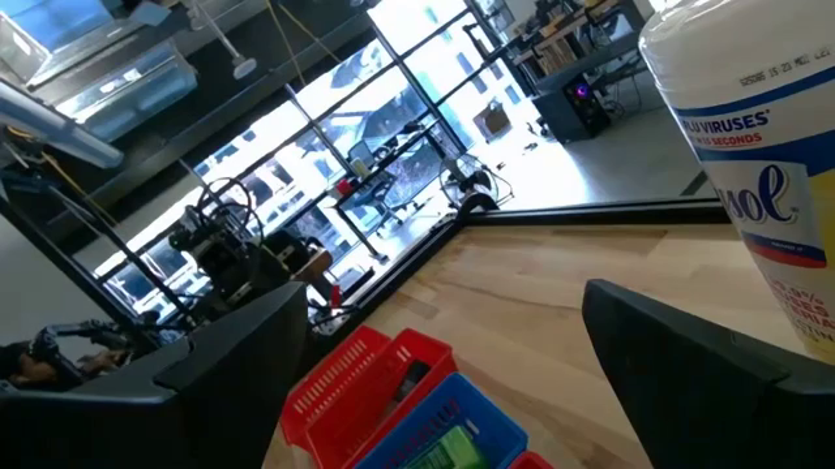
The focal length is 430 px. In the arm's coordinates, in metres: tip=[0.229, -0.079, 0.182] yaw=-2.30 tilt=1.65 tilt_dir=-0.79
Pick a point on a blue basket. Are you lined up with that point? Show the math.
Blue basket: at (457, 405)
Spot straight below the gripper: below the image
Gap right in the image ≈ -0.094 m
Gap up in the image ≈ 0.199 m
Image right, in the arm's axes = (cos(yaw), sin(yaw)) = (cos(-2.30), sin(-2.30)) = (-0.666, -0.746)
Image up, in the arm's axes = (-sin(yaw), cos(yaw)) = (0.746, -0.666)
Move = gap right · image right + gap up · image up = -0.094 · (-0.666, -0.746) + 0.199 · (0.746, -0.666) = (0.211, -0.062) m
New position = tip + move = (0.229, -0.079) + (0.211, -0.062) = (0.440, -0.141) m
Distance to move = √(0.211² + (-0.062)²) = 0.220 m
Lined up (within 0.02 m)? 0.220 ≥ 0.02, so no
